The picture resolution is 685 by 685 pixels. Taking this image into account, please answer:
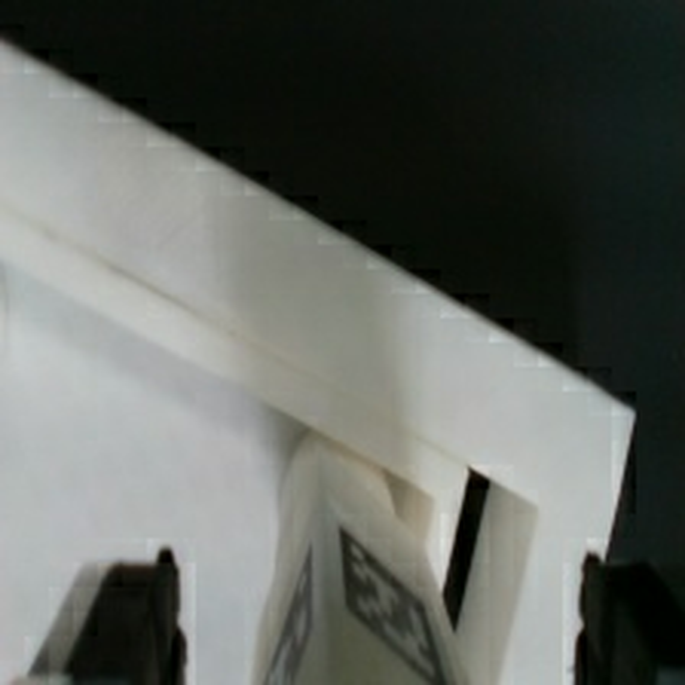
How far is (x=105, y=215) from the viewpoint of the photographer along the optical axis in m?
0.110

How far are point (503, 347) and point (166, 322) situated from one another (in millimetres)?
80

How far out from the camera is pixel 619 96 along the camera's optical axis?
5.55 inches

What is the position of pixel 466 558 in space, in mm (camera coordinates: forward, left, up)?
(152, -37, -39)

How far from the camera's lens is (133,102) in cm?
13.4

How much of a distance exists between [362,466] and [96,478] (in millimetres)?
79

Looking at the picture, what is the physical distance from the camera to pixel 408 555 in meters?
0.108

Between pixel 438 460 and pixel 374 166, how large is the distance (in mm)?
51

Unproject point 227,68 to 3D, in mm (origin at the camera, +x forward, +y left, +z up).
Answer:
(134, 33, 42)

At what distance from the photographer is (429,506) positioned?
0.396ft

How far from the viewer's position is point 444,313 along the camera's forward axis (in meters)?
0.116

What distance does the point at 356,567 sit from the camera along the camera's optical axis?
0.289 feet

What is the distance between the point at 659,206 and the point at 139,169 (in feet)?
0.473

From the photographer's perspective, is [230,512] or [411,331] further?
[230,512]

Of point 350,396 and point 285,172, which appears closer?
point 350,396

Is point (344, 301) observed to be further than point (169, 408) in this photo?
No

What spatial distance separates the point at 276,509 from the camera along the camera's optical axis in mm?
146

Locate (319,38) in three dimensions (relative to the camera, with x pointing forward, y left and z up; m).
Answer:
(0.135, 0.008, 0.047)

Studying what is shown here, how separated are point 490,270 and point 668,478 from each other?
0.069 meters

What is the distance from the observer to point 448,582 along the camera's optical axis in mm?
152

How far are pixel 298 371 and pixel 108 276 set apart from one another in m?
0.045
